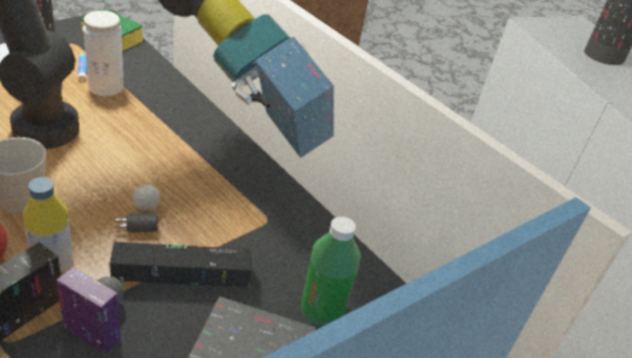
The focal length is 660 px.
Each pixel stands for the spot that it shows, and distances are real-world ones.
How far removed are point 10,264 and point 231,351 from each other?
298 mm

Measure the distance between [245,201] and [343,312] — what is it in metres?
0.277

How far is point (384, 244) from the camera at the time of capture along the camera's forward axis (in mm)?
1289

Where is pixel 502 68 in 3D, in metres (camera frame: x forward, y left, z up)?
(1.684, -0.452, 0.268)

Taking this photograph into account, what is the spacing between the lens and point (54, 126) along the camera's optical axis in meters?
1.112

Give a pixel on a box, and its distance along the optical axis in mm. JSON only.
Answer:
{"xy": [297, 96], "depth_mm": 911}

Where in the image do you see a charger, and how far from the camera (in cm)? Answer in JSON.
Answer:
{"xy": [139, 223], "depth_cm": 97.9}

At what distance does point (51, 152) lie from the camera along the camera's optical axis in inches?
43.68

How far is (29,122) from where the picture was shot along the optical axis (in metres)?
1.107

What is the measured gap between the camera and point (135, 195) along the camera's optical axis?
1008mm

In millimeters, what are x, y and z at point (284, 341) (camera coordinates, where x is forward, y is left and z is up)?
(851, 41, -211)

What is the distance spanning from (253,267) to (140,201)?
0.204m

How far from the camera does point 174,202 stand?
3.474 ft

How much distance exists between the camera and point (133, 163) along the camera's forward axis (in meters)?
1.120

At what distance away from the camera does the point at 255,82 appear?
148.2cm
